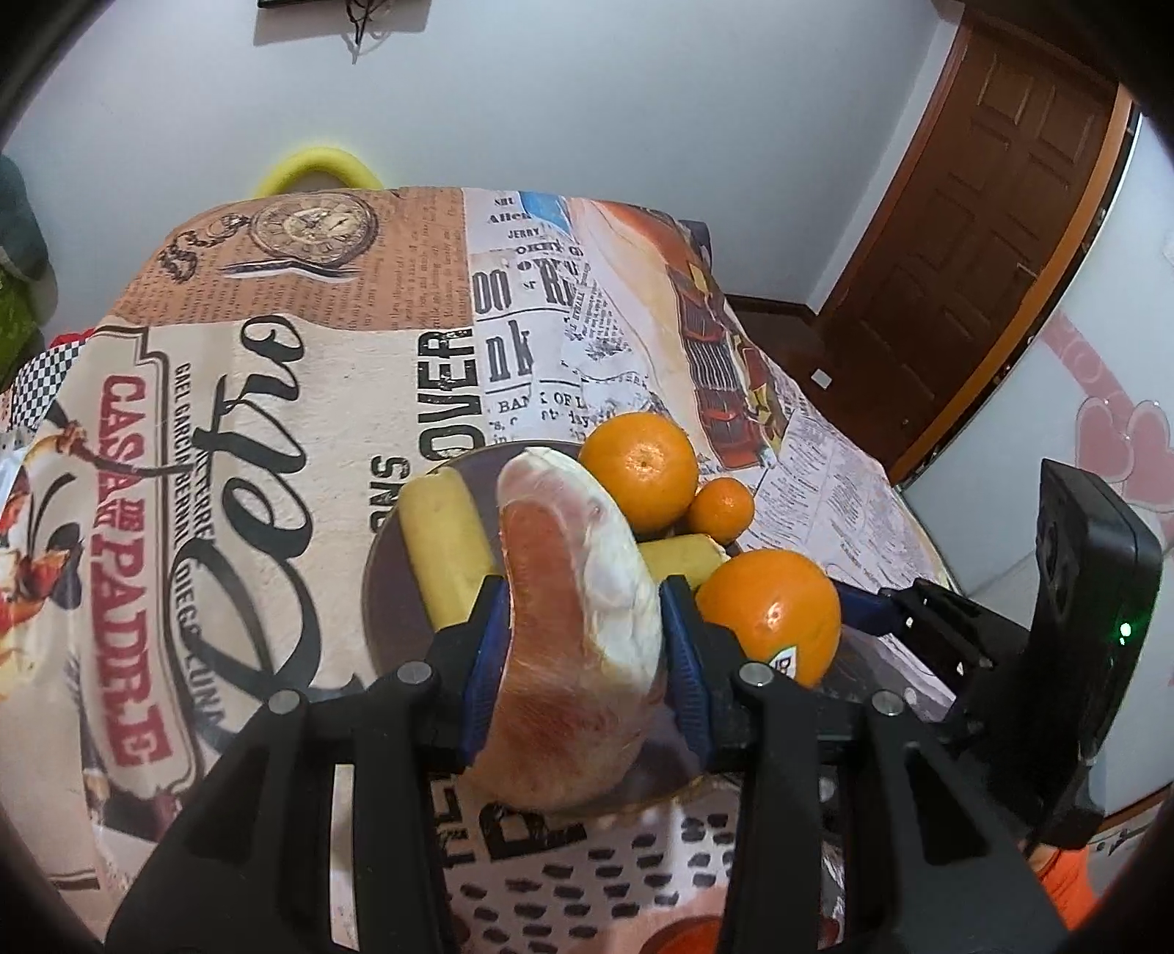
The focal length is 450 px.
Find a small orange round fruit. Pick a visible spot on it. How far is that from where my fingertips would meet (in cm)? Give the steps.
Where the fingertips would meet: pixel (587, 590), depth ≈ 13.1 cm
Small orange round fruit: pixel (642, 459), depth ≈ 22.0 cm
Forward = object depth - fingertip depth = 22.0 - 13.1 = 8.9 cm
Right of the fingertips ≈ 2.7 cm
Down from the fingertips ≈ -4.2 cm
Straight-line distance = sqrt(forward^2 + right^2 + down^2) = sqrt(8.9^2 + 2.7^2 + (-4.2)^2) = 10.2 cm
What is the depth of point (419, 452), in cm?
24.9
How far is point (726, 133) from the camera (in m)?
1.098
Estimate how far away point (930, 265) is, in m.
1.310
